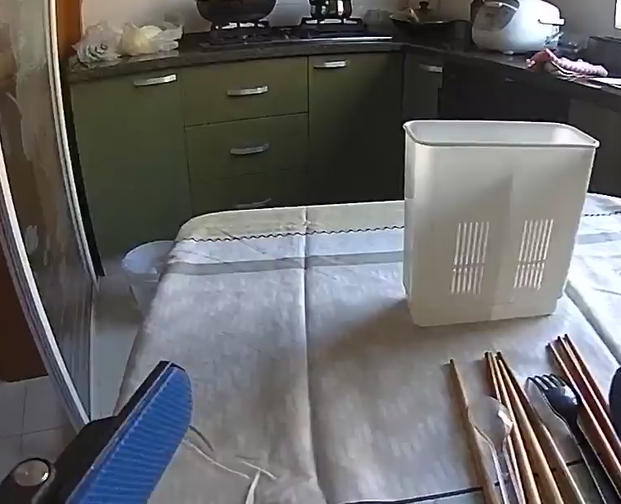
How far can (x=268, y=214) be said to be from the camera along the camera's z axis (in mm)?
613

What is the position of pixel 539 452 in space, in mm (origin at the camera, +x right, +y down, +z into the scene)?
(137, 127, 272)

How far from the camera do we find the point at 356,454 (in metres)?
0.294

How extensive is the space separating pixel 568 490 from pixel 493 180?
0.706ft

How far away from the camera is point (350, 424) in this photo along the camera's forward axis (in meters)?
0.317

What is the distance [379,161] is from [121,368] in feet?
4.201

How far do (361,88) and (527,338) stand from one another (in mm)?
1642

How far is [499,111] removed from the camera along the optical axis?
139.0 centimetres

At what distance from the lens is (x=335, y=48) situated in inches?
69.29

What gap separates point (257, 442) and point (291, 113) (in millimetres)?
1648

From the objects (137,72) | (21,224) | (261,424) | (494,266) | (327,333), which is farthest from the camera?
(137,72)

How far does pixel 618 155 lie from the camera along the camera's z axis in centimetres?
100.9

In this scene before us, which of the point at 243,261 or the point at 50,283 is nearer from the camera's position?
the point at 243,261

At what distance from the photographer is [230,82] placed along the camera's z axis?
169.9 centimetres

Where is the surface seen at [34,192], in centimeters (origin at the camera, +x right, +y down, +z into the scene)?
(-66.2, -13.0, 106.4)

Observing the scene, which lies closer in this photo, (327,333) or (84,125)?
(327,333)

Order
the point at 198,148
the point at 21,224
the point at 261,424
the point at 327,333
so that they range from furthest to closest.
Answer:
the point at 198,148
the point at 21,224
the point at 327,333
the point at 261,424

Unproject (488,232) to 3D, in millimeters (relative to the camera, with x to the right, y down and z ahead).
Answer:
(131, -14, 358)

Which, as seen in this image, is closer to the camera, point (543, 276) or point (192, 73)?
point (543, 276)

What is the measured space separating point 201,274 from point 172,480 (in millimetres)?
243

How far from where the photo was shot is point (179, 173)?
5.894 ft

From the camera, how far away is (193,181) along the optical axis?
6.010ft

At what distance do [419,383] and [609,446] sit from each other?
0.461ft
